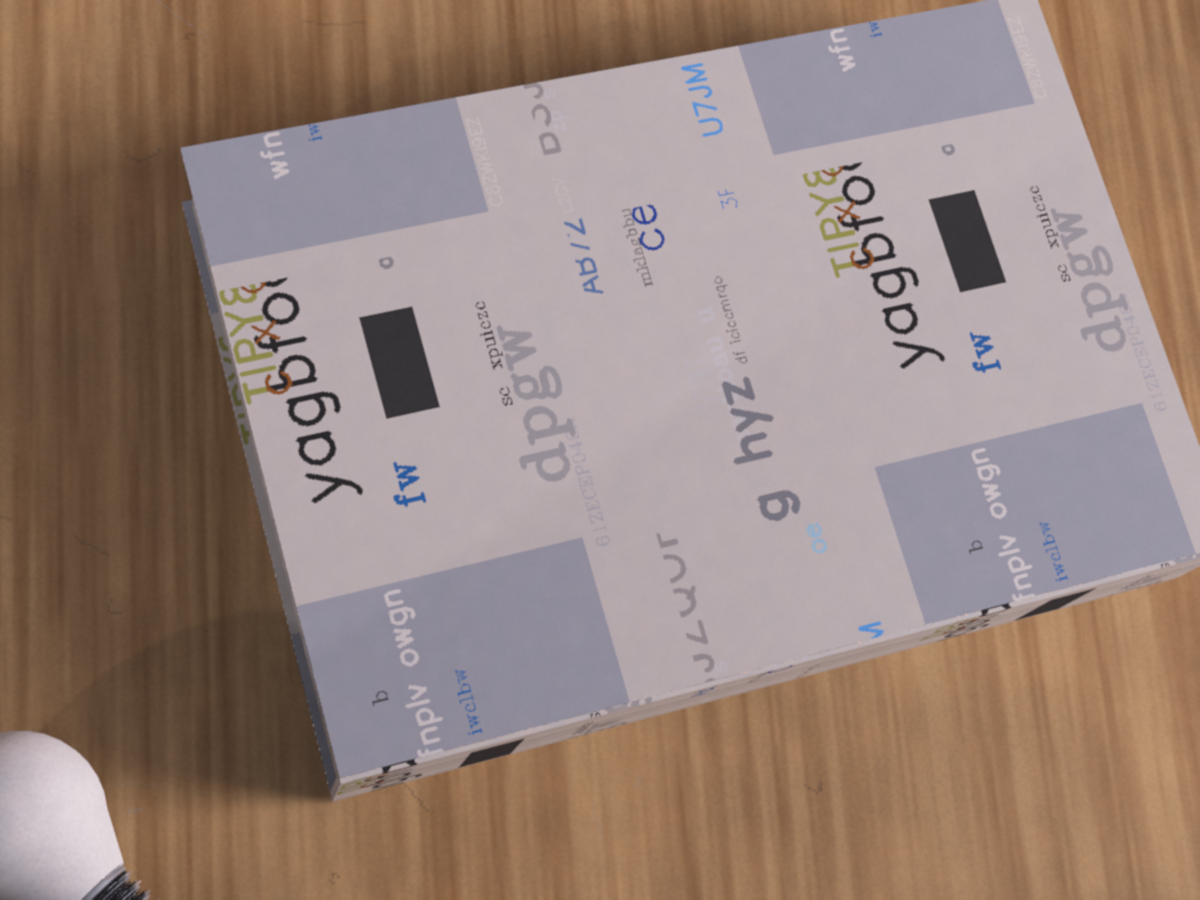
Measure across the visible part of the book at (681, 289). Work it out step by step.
Physical span ≈ 14.0 cm
Edges: (625, 66), (780, 682)
Span in the image = √((780 − 625)² + (682 − 66)²) = 635 px
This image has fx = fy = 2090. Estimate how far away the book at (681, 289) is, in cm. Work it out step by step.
Depth = focal length × physical span ÷ span in the image = 2090 × 14.0 ÷ 635 = 46.1 cm
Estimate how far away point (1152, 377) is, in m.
0.465
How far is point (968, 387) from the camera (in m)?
0.456
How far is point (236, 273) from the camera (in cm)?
43.3
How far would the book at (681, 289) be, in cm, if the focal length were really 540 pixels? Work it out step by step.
Depth = focal length × physical span ÷ span in the image = 540 × 14.0 ÷ 635 = 11.9 cm
